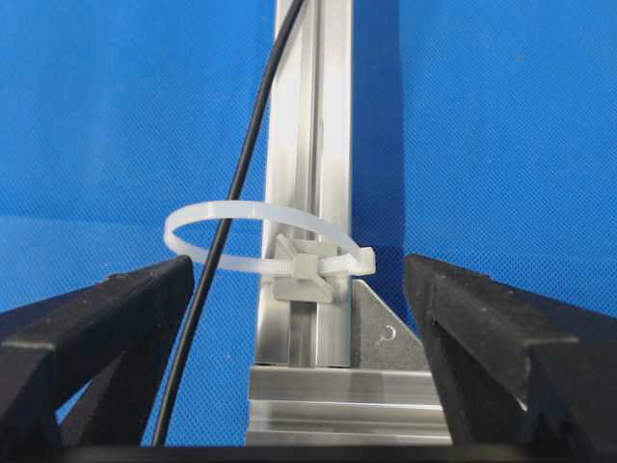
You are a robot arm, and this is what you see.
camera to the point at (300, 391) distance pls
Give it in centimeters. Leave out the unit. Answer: 18.8
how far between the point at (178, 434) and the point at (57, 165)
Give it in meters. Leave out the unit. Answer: 0.117
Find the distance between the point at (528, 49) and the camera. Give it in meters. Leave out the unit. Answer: 0.270
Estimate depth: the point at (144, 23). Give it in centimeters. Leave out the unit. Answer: 27.4
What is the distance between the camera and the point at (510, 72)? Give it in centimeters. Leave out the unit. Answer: 26.5
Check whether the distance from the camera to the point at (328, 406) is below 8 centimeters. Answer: no
